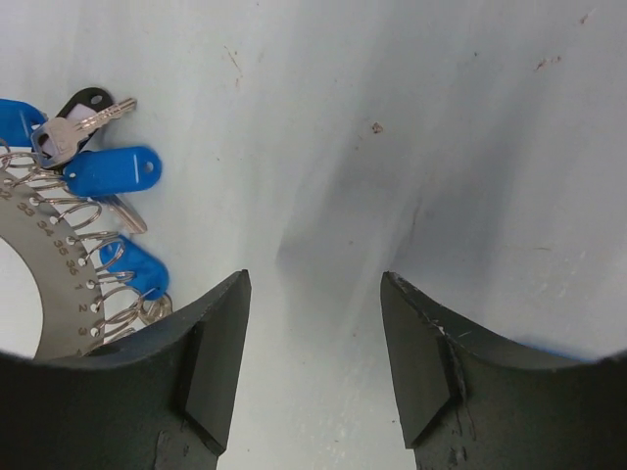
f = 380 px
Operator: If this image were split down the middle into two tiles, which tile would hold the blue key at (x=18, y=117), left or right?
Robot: Left
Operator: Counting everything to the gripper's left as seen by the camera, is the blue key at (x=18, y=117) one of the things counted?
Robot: Yes
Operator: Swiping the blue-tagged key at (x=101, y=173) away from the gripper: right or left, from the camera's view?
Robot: Left
